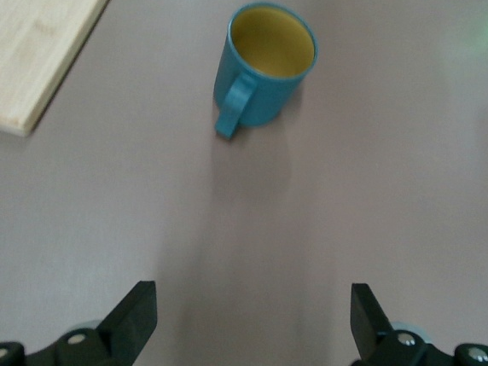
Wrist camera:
the depth at the cup seen at column 270, row 52, in cm? Round it. Digits only.
33
Exceeds 10cm in width: the cup seen at column 270, row 52? Write 1 for yes and 0 for no.
0
From the image, estimate how long the cup seen at column 270, row 52 really is. In cm, please. Round it. Digits only.
12
Could you estimate how far the cutting board seen at column 49, row 12 is from the camera, in cm? Round it. Digits only.
31
